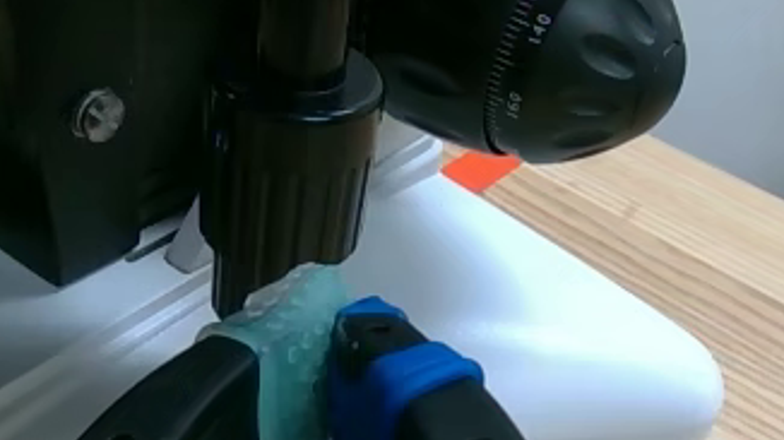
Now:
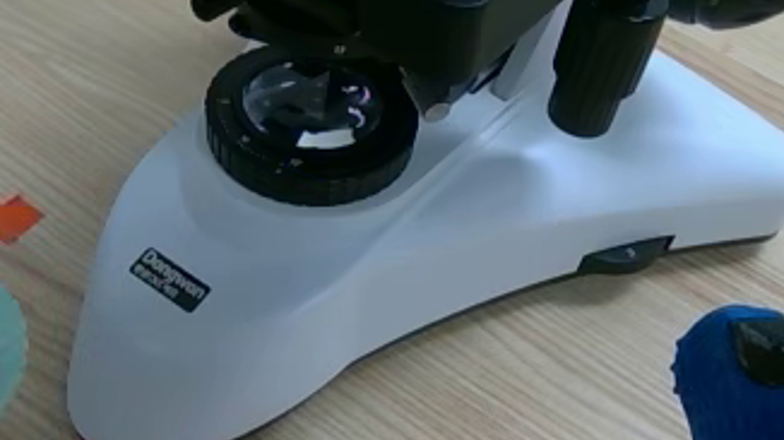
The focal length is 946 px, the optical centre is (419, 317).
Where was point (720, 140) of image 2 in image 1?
[577, 339]
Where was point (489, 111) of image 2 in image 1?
[152, 288]
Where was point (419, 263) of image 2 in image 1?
out of view
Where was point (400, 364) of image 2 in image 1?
out of view
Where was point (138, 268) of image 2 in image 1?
out of view
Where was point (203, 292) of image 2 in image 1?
out of view
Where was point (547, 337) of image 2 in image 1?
out of view
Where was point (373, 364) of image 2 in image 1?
out of view
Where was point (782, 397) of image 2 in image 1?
on the gripper
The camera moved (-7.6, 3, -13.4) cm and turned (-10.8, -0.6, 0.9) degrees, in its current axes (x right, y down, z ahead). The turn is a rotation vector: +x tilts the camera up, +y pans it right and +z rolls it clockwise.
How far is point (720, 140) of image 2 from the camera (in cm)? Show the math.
Match in image 1: (577, 339)
Lens distortion: small
Corrected for the turn = (577, 339) rotated by (10.8, 0.6, -0.9) degrees = (588, 156)
Parallax in x = 588 - 720 = -132 px
Pixels from centre = 588 - 419 = 169 px
Depth = (focal length * move right - pixels from centre * move ahead) / parallax = (946 * (-7.6) - 169 * (-13.4)) / (-132) = (-7189.6 - (-2264.6)) / (-132) = -4925 / (-132) = 37.3 cm
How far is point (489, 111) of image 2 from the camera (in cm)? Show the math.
Match in image 1: (152, 288)
Lens distortion: small
Corrected for the turn = (152, 288) rotated by (10.8, 0.6, -0.9) degrees = (155, 111)
Parallax in x = 155 - 489 = -334 px
Pixels from centre = 155 - 419 = -264 px
Depth = (focal length * move right - pixels from centre * move ahead) / parallax = (946 * (-7.6) - (-264) * (-13.4)) / (-334) = (-7189.6 - 3537.6) / (-334) = -10727.2 / (-334) = 32.1 cm
